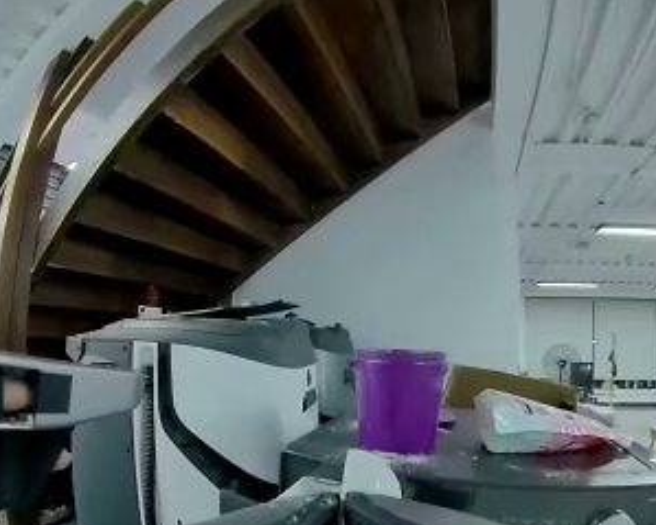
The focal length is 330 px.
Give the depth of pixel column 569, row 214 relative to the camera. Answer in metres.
It's 3.26 m away.
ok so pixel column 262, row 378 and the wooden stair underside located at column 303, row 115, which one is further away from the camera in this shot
The farther one is the wooden stair underside located at column 303, row 115.
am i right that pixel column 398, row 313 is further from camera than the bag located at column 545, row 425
Yes
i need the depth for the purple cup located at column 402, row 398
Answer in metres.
I'd say 0.48 m.
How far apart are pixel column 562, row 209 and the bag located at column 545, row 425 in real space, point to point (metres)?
approx 3.64 m
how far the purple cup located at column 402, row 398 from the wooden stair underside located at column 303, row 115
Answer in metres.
Estimated: 1.40 m.
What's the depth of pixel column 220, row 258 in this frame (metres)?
Roughly 2.00 m from the viewpoint.
